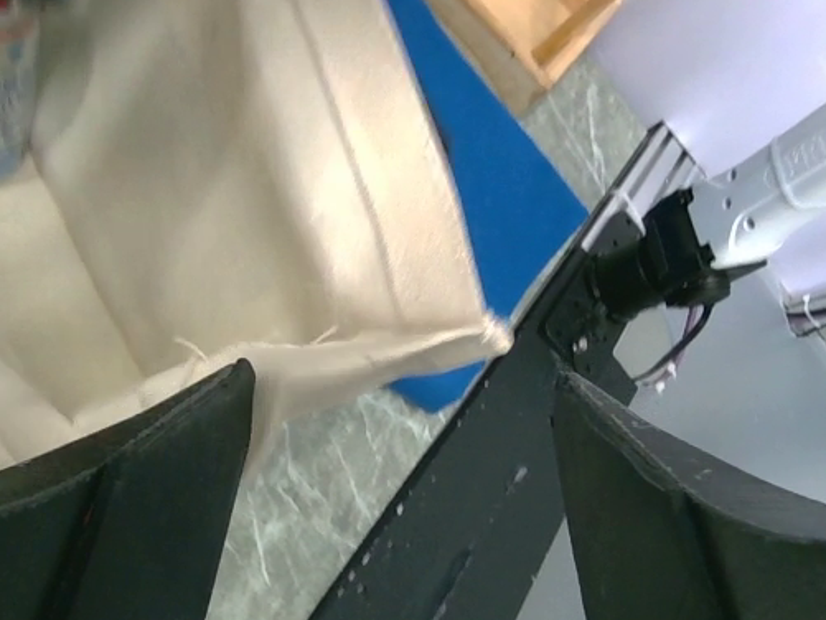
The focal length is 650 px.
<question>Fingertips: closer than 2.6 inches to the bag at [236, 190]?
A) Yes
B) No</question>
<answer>B) No</answer>
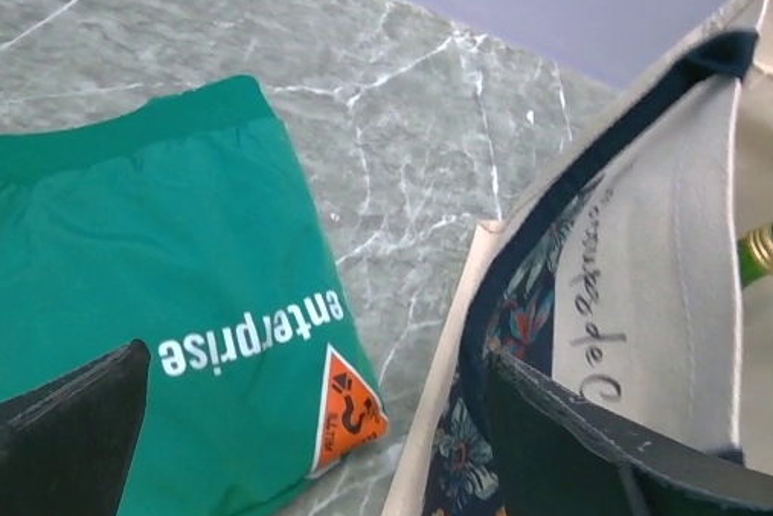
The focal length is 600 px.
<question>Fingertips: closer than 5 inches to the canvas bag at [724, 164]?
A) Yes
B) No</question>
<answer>B) No</answer>
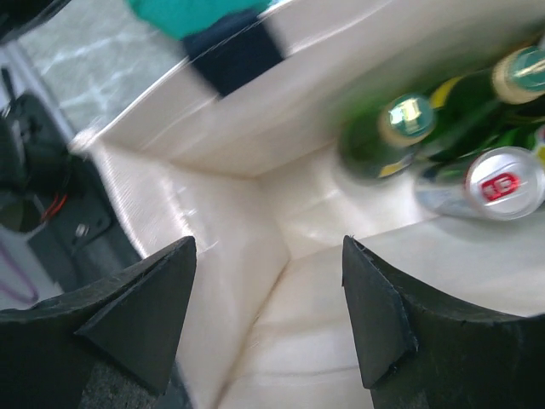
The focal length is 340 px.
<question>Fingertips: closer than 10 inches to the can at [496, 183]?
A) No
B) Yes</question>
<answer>B) Yes</answer>
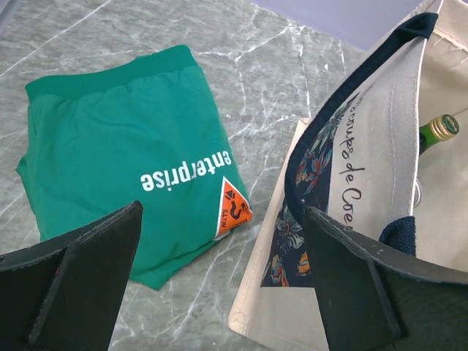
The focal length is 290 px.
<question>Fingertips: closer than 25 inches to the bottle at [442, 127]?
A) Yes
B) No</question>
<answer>A) Yes</answer>
